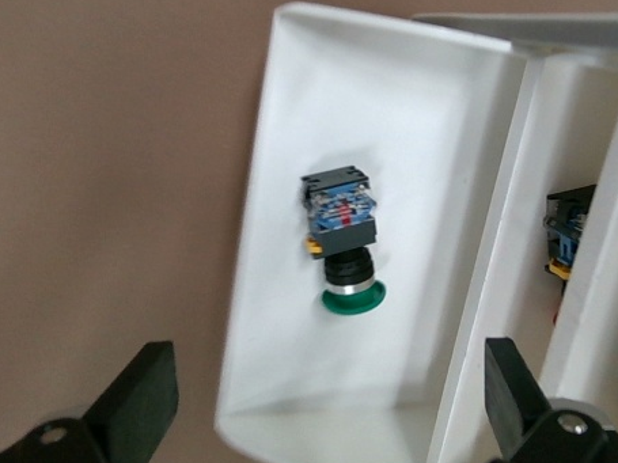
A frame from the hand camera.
For the hand to aim right at the open drawer @ (x=334, y=101), up or down according to its camera? up
what move, relative to the hand itself, reaches the button @ (x=345, y=241)
(in inches) Leave out the unit. Use signs: + is left and down and forward. -0.1, -0.1, 4.6
How much more forward travel do the fingers need to be level with the open drawer @ (x=334, y=101)? (in inches) Leave out the unit. 5.3
